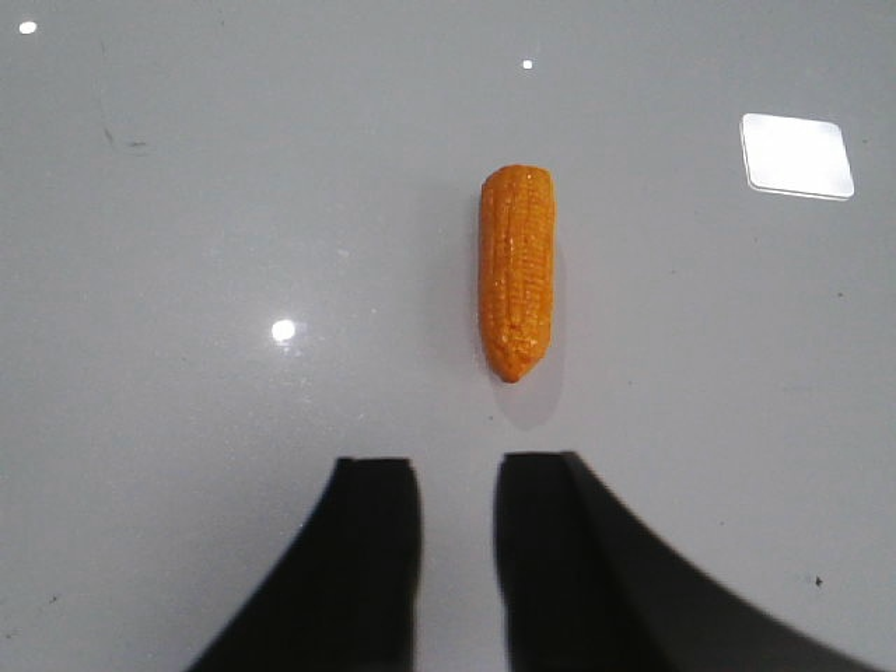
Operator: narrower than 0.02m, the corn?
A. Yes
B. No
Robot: B.
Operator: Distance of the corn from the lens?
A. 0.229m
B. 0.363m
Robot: B.
